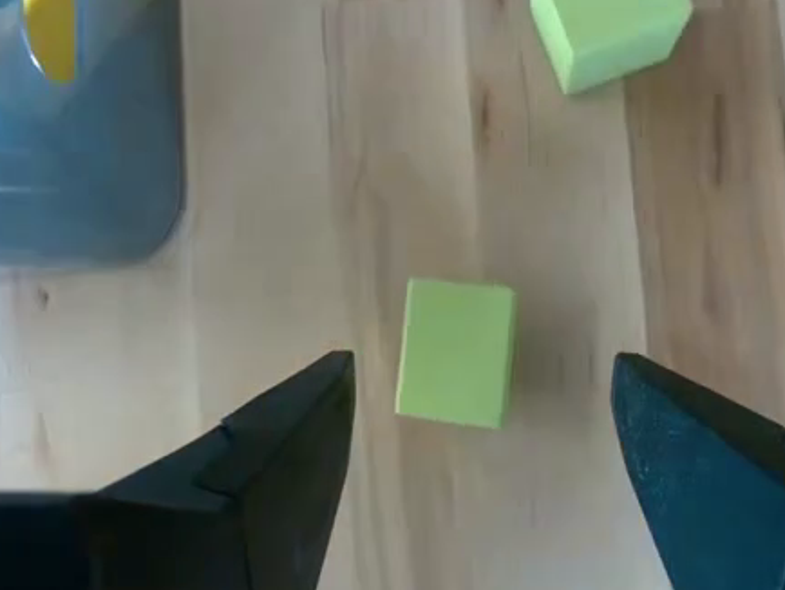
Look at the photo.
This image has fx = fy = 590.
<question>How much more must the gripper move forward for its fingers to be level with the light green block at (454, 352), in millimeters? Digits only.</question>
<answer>36</answer>
